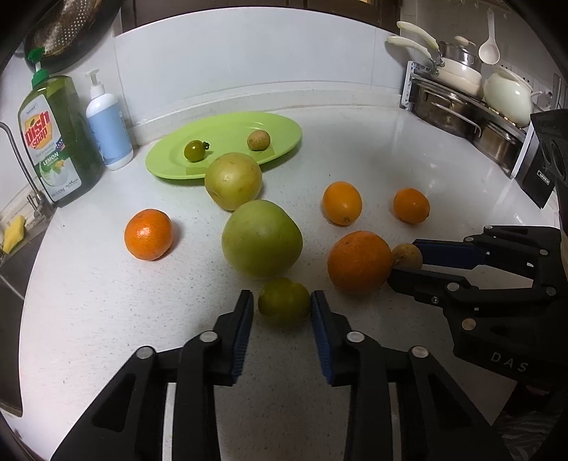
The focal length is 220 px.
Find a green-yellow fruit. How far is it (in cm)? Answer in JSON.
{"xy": [261, 240], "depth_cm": 11.5}
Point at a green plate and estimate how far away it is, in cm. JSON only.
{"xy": [227, 132], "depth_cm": 31.3}
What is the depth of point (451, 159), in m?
0.292
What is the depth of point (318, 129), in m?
0.328
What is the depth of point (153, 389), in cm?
5.1
